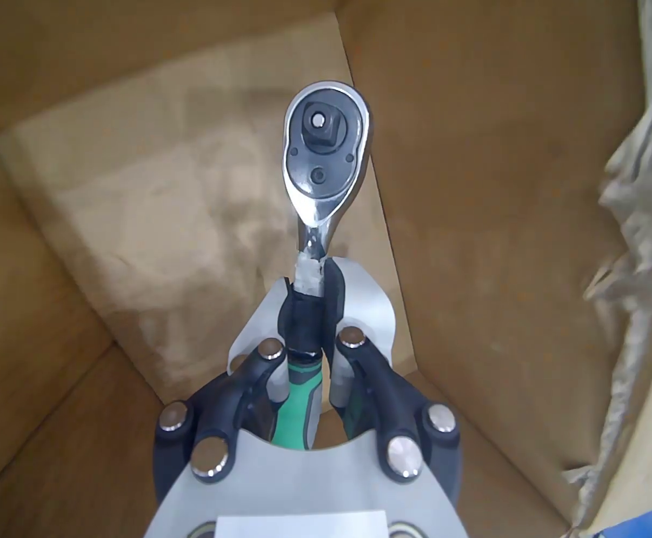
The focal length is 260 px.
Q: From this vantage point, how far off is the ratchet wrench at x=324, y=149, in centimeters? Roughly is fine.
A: I'd estimate 10 cm.
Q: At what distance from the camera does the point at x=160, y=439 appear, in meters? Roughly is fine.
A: It's 0.06 m away.
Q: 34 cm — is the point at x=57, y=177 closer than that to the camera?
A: yep
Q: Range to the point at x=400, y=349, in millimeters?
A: It's 246 mm away.
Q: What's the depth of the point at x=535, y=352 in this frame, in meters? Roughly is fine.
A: The point at x=535, y=352 sits about 0.12 m away.
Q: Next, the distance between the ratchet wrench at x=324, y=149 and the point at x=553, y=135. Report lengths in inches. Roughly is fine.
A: I get 3 in.
